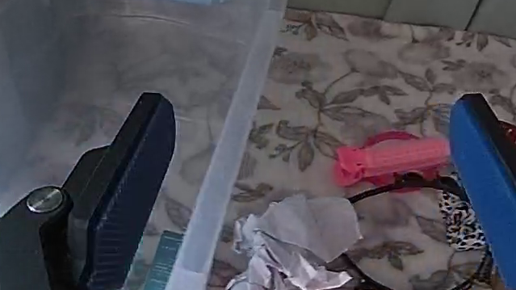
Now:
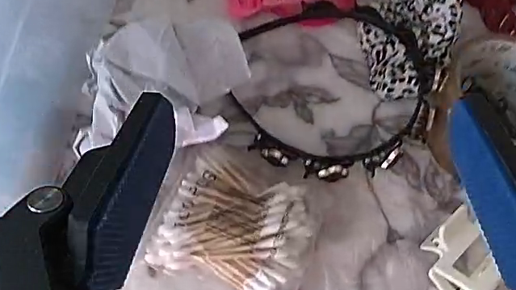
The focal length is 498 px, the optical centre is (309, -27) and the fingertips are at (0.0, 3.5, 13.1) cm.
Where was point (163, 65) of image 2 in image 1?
[305, 236]
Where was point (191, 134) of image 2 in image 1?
[322, 284]
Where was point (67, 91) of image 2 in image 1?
[217, 247]
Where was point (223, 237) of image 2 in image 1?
out of view
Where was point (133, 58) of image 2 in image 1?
[281, 230]
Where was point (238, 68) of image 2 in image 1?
[353, 233]
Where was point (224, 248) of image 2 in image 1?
out of view
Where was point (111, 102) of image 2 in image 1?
[267, 262]
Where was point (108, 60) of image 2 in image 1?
[262, 231]
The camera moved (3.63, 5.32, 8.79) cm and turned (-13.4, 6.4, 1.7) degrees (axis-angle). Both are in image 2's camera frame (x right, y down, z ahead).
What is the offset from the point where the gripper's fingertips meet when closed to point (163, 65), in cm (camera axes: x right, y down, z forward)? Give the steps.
In image 1: (305, 236)
Lens distortion: too large to triangulate
Depth ~ 22.6 cm
Right of the camera ~ -6.9 cm
Down from the camera ~ 4.4 cm
Offset = (right, down, depth) - fingertips = (-6.9, 4.4, 22.6) - (0.0, 3.5, 13.1) = (-6.9, 0.9, 9.5) cm
Between the fingers? no
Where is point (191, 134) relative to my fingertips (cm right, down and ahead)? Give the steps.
In image 1: (322, 284)
Lens distortion: too large to triangulate
Depth ~ 21.8 cm
Right of the camera ~ -5.5 cm
Down from the camera ~ 7.5 cm
Offset = (right, down, depth) - fingertips = (-5.5, 7.5, 21.8) - (0.0, 3.5, 13.1) = (-5.5, 4.0, 8.7) cm
Between the fingers? no
